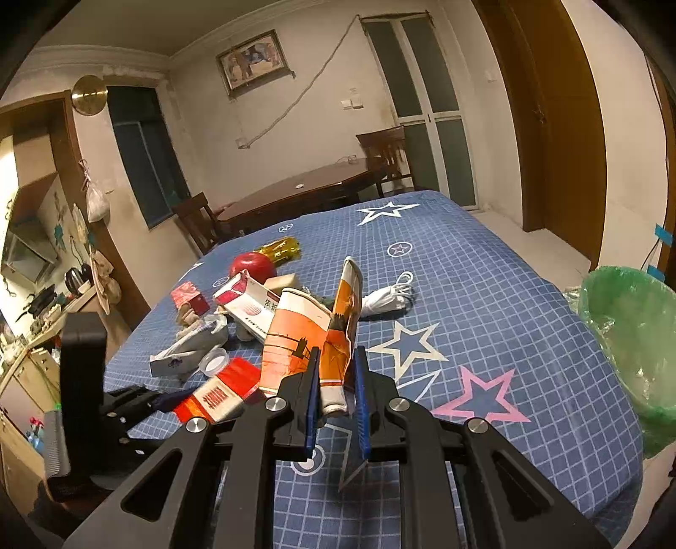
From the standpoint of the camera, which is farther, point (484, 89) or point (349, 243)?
point (484, 89)

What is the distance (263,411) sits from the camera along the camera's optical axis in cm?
7.0

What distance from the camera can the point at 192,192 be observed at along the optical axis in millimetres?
2132

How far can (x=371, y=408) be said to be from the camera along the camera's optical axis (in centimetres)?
7.6

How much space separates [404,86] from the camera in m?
1.78

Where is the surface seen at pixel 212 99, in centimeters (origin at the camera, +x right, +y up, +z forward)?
(-117.7, 176.9, 174.6)

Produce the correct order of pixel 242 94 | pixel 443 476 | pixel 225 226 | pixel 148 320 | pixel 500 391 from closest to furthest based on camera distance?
pixel 443 476 → pixel 500 391 → pixel 148 320 → pixel 225 226 → pixel 242 94

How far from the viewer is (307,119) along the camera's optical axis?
191.9 centimetres

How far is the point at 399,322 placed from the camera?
0.913 feet

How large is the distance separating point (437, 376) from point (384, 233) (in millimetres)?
351

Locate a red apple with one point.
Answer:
(251,266)

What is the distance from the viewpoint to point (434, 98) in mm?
1819

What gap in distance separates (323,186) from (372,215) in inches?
25.30

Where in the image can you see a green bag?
(633, 329)

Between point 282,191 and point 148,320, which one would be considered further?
point 282,191

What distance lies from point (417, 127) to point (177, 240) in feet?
7.55

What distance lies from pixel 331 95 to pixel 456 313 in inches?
90.66

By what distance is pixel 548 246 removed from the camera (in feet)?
4.81

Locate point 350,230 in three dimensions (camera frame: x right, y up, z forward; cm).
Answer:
(2.9, 12.6, 56.9)
